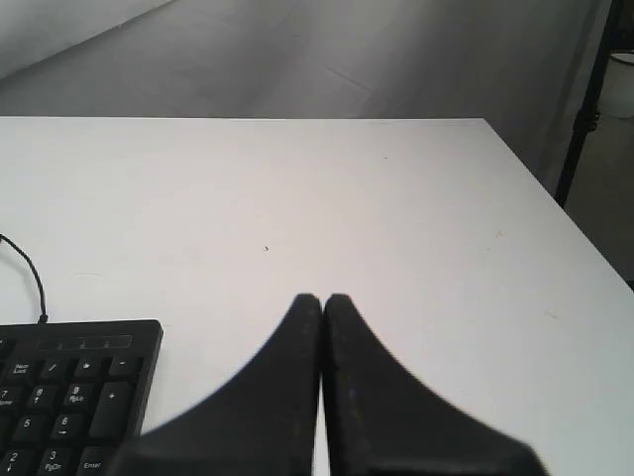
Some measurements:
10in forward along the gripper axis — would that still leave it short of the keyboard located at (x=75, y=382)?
No
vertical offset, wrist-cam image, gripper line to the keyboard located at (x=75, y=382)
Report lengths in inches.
4.6in down
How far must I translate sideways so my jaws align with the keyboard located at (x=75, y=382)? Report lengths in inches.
5.5in to the left
